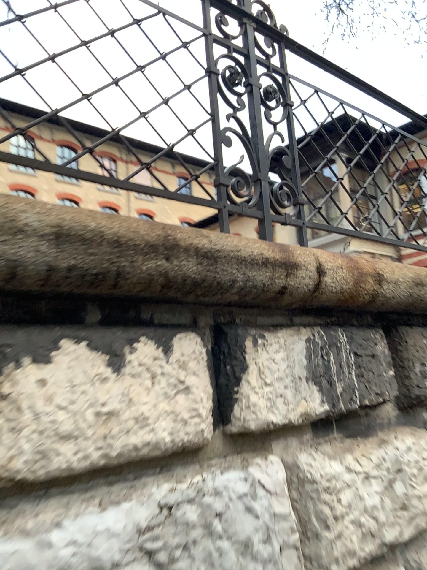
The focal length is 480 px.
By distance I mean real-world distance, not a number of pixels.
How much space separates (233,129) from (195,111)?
17 centimetres

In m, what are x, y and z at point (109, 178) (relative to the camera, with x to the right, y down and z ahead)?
(-0.29, -0.28, 1.34)

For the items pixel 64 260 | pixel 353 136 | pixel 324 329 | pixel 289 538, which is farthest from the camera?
pixel 353 136

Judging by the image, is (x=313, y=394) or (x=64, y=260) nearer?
(x=64, y=260)

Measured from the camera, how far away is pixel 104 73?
1424 millimetres

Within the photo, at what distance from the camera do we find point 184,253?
3.91ft

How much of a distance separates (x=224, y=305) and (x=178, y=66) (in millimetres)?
828

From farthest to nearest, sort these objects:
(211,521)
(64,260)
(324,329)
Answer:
(324,329) → (211,521) → (64,260)

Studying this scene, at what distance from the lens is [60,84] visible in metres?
1.32

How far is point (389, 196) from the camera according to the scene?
2.42m

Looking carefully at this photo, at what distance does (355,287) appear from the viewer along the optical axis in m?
1.66

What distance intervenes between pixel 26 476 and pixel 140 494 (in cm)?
27

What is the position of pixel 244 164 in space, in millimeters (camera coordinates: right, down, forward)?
(118, -418, 1753)

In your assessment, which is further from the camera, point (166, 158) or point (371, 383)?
point (371, 383)

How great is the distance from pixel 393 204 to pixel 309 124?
683mm

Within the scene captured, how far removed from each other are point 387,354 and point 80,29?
5.34 ft

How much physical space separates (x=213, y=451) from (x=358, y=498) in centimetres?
54

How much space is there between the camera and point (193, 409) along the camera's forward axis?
1250mm

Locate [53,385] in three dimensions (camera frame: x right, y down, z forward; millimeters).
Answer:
(-340, 227, 1021)

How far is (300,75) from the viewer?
2.11 m

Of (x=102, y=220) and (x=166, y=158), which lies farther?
(x=166, y=158)

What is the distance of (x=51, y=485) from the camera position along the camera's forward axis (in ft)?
3.51

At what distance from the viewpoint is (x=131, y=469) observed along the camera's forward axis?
46.9 inches
